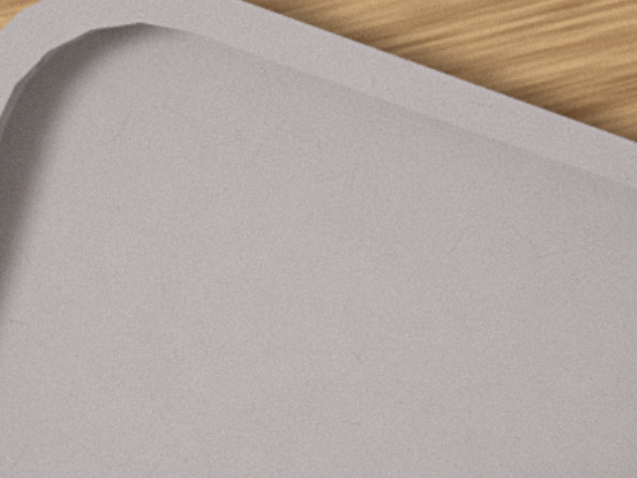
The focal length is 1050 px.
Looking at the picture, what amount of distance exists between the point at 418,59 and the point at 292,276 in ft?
0.14

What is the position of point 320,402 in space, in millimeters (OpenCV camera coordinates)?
(0, 29, 182)

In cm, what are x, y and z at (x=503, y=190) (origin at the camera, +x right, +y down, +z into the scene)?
(3.1, -0.8, 17.8)

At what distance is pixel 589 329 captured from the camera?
0.602 ft

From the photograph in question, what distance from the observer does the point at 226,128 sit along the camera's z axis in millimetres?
172

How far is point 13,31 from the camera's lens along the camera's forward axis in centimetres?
15.9

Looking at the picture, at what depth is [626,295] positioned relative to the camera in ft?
0.60

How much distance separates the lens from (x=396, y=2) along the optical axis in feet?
0.57

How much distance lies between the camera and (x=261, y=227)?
0.577 ft

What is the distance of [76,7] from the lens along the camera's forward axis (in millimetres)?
159

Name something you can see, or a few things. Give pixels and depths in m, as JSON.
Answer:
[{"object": "tray", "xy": [305, 362], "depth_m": 0.181}]

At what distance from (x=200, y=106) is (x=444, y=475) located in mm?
78

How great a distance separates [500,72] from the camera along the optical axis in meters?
0.18
